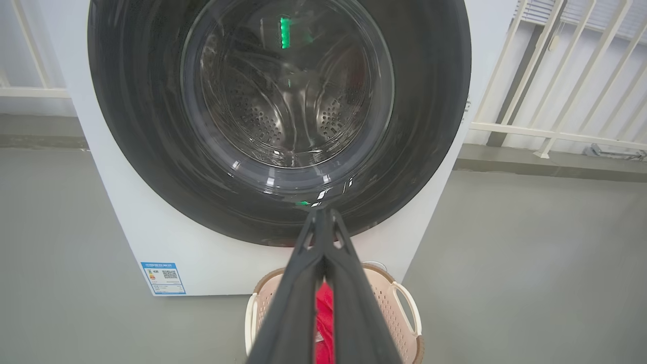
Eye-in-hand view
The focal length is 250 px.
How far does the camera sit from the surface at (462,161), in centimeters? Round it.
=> 136 centimeters
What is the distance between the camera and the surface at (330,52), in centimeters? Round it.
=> 36 centimeters
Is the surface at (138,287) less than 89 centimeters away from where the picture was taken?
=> yes
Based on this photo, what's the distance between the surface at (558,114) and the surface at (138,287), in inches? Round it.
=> 77 inches
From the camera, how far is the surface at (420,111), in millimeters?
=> 364 millimeters
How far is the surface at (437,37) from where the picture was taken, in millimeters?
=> 298 millimeters
